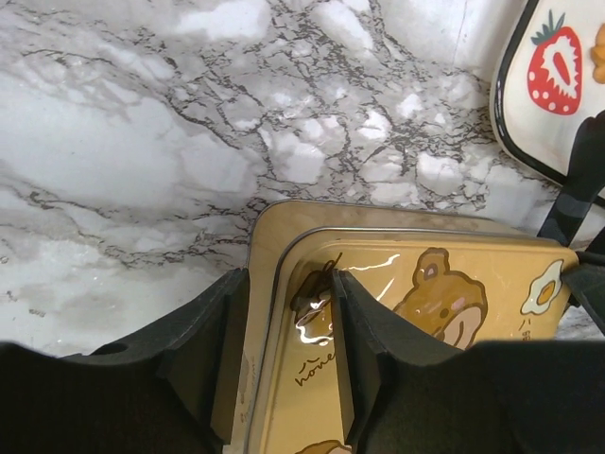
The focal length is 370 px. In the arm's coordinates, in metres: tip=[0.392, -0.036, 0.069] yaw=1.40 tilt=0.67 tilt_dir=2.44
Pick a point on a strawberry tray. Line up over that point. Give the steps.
Strawberry tray: pixel (549, 79)
Where the gripper would land: (288, 278)
Gap right in the picture ~ 0.189 m
Gap up in the picture ~ 0.084 m
Picture right, in the arm's axes = (cos(yaw), sin(yaw)) = (cos(1.40), sin(1.40)) = (0.170, 0.985)
Picture up, in the arm's axes = (-sin(yaw), cos(yaw)) = (-0.985, 0.170)
Move = gap right * picture right + gap up * picture up = 0.189 * (0.170, 0.985) + 0.084 * (-0.985, 0.170) = (-0.051, 0.200) m
New position = tip + move = (0.392, -0.036) + (-0.051, 0.200) = (0.341, 0.164) m
Length of the move = sqrt((-0.051)**2 + 0.200**2) = 0.206 m
Already lined up (within 0.02 m)? 0.206 >= 0.02, so no
